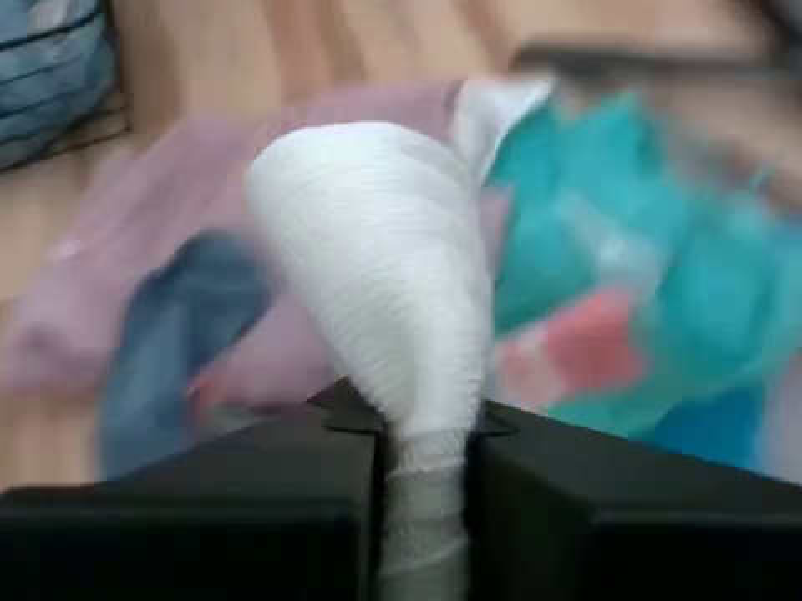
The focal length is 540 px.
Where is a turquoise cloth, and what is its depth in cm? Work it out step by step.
Location: (744, 269)
Opposite edges: (488, 179), (762, 377)
Size in pixels = √((762 - 488)² + (377 - 179)²) = 338 px
Actual size ≈ 17.9 cm
Depth = focal length · actual size / size in pixels = 540 · 17.9 / 338 = 28.6 cm
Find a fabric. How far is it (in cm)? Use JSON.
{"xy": [197, 301], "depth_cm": 30.7}
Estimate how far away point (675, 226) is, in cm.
28.9
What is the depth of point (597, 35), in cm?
47.0
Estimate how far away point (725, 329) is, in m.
0.271
